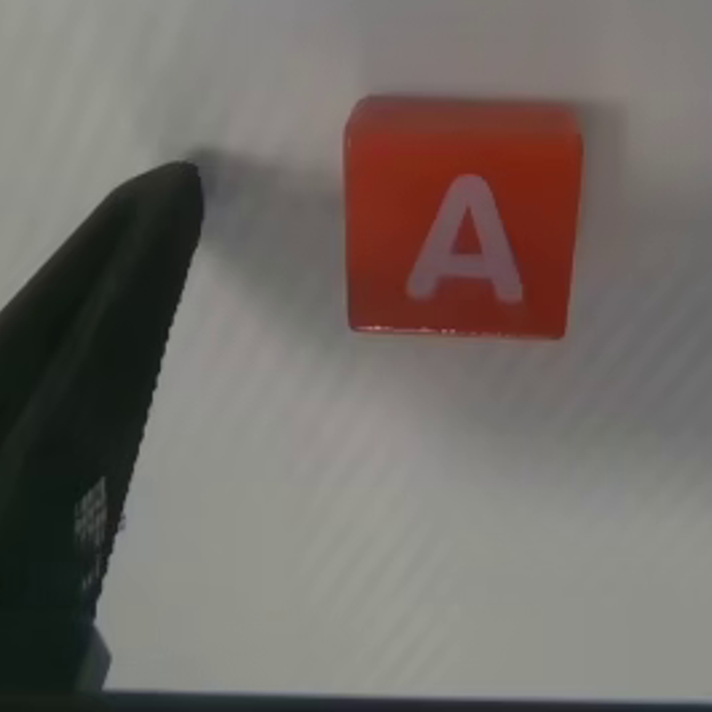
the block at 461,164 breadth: 3.0 centimeters.
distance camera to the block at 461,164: 11.0 centimeters.
